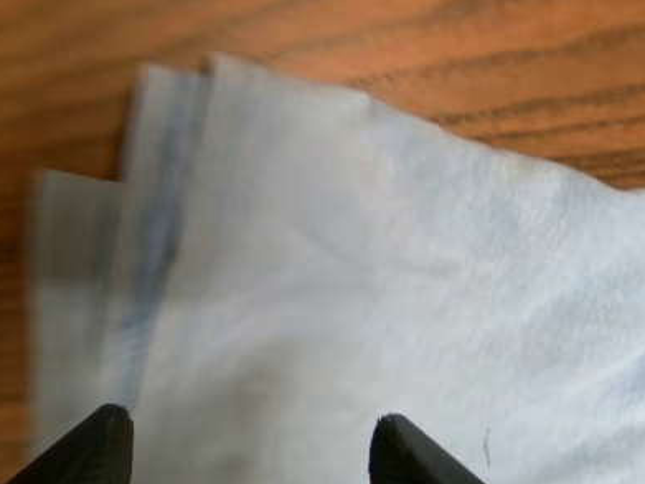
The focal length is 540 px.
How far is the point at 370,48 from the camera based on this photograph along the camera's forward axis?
15.4 centimetres

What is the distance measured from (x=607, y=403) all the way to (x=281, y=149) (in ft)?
0.420

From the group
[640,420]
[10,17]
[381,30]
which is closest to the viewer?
[10,17]

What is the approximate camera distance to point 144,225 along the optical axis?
13.9 cm

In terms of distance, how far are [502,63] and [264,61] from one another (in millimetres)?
71

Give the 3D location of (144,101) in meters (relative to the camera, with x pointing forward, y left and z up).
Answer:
(0.137, 0.047, 0.037)

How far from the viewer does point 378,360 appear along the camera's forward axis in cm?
15.6

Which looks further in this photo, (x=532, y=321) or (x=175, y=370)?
(x=532, y=321)

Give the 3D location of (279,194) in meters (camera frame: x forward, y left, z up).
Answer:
(0.149, 0.012, 0.013)

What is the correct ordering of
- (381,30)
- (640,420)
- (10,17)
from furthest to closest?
(640,420)
(381,30)
(10,17)

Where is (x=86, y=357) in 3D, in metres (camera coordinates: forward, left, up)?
(0.137, 0.063, -0.031)

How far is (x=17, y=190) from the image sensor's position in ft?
0.426

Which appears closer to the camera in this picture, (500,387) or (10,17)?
(10,17)

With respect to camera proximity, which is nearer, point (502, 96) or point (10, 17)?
point (10, 17)

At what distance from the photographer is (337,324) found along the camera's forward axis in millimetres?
153

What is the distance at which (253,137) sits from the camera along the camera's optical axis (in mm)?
146

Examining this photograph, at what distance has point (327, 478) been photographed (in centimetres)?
15.2

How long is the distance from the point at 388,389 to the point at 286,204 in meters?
0.060

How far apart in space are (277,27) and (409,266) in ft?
0.251

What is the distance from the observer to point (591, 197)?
0.539 ft

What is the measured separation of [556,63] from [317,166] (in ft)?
0.262

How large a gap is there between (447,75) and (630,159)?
6.6cm

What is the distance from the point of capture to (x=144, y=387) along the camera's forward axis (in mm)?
141
